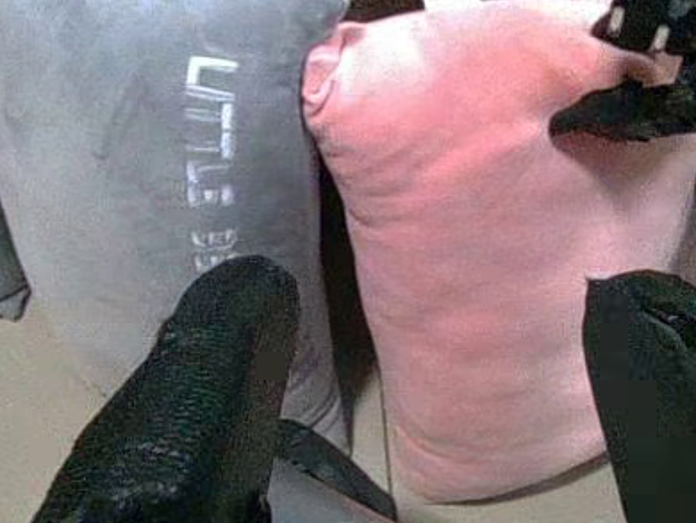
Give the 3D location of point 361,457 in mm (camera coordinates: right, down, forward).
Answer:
(12, 168, 629)

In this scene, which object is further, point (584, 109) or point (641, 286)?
point (584, 109)

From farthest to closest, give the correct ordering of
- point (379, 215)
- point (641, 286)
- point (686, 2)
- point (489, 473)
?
point (489, 473), point (379, 215), point (686, 2), point (641, 286)

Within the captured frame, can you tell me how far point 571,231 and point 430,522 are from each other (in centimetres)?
31.2

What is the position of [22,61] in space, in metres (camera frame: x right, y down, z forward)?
(-0.169, -0.104, 0.381)

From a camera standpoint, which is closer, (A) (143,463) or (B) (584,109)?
(A) (143,463)

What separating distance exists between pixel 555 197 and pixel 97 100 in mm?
241

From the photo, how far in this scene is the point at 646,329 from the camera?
81mm

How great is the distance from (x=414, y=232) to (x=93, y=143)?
6.93 inches

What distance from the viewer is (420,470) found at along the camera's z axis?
57.2cm

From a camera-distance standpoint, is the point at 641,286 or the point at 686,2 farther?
the point at 686,2

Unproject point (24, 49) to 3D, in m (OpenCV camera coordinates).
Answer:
(-0.166, -0.110, 0.377)

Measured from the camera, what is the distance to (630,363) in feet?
0.283

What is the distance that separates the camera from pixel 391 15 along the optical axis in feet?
1.388

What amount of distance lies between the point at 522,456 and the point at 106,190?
344mm

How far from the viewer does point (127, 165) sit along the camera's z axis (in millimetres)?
380

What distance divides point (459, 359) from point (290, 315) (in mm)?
374

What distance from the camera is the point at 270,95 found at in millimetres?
358

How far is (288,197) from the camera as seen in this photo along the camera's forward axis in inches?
15.80

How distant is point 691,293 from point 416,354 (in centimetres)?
39.2

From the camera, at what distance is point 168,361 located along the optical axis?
0.072m

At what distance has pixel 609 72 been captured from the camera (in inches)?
13.74

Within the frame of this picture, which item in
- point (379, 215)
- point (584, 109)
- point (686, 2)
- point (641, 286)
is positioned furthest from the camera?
point (379, 215)
